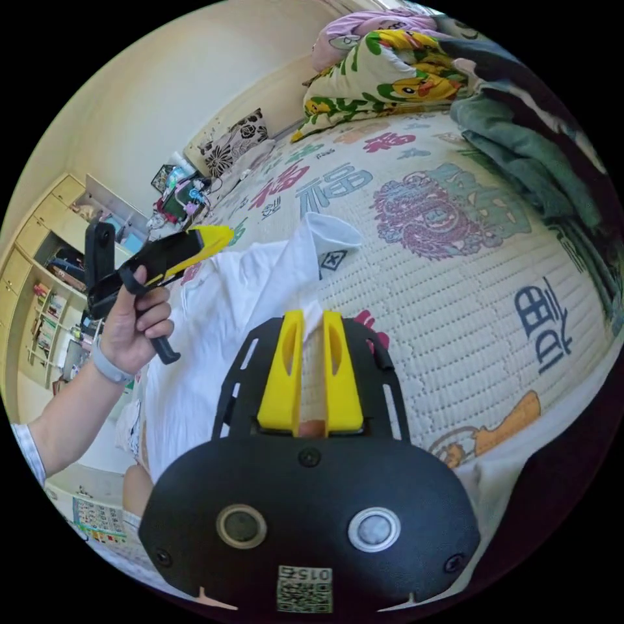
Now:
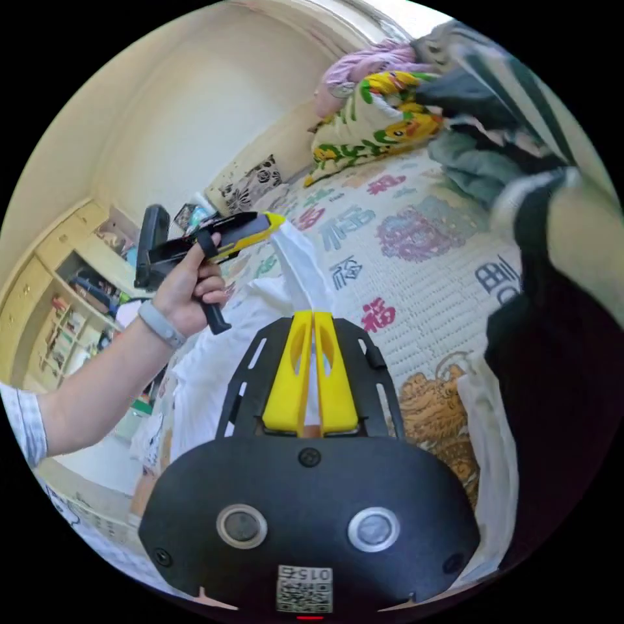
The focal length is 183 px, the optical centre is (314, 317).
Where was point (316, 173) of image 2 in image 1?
[306, 127]
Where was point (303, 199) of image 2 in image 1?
[288, 156]
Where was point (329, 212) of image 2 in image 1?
[314, 170]
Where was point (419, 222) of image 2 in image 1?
[435, 195]
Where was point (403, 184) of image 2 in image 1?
[411, 144]
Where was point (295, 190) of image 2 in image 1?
[281, 146]
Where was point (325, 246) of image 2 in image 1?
[301, 214]
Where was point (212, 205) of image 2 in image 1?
[191, 164]
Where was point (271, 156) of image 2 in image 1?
[258, 110]
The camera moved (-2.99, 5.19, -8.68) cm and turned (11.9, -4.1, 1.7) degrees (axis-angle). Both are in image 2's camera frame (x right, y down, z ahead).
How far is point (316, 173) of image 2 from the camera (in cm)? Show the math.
Match in image 1: (306, 127)
Lens distortion: too large to triangulate
Estimated depth ≈ 89.0 cm
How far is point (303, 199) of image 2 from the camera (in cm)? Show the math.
Match in image 1: (288, 156)
Lens distortion: too large to triangulate
Estimated depth ≈ 80.8 cm
